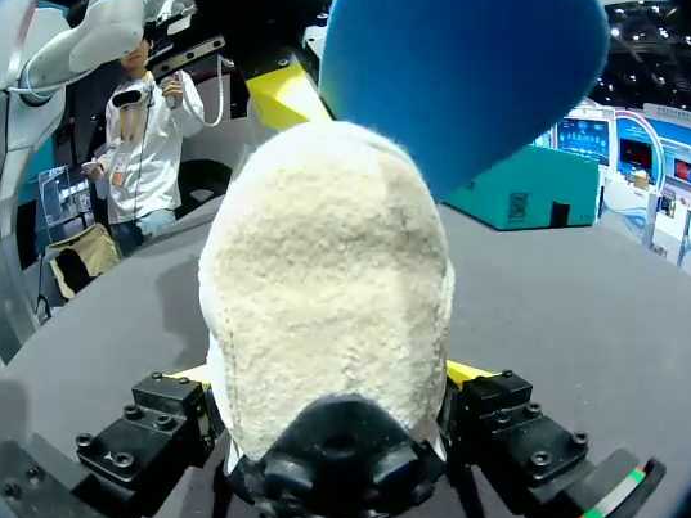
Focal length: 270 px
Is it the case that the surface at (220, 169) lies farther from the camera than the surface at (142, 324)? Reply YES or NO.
YES

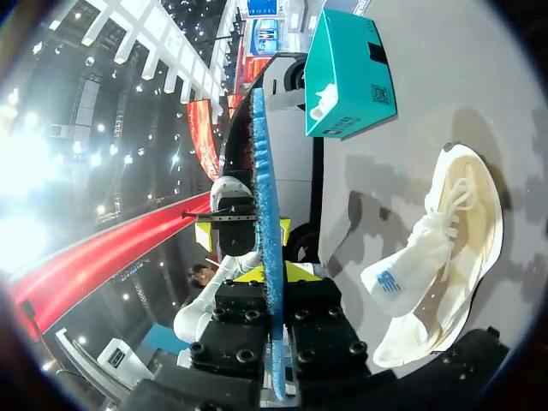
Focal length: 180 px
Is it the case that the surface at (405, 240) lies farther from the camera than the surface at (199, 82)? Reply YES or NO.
NO

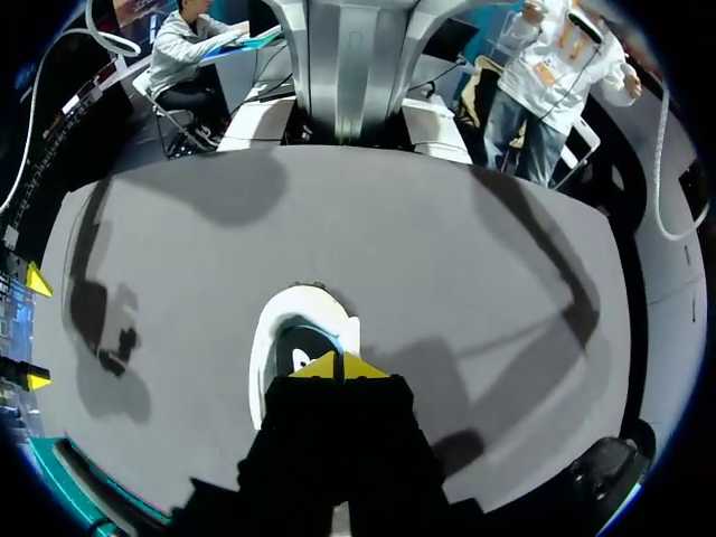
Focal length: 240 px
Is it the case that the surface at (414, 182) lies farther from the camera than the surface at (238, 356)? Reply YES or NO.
YES

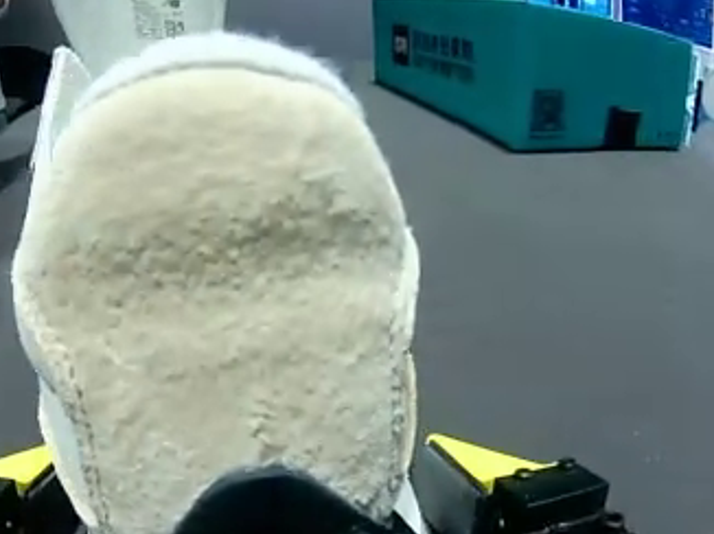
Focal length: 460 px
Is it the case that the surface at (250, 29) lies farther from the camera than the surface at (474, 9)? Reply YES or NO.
YES

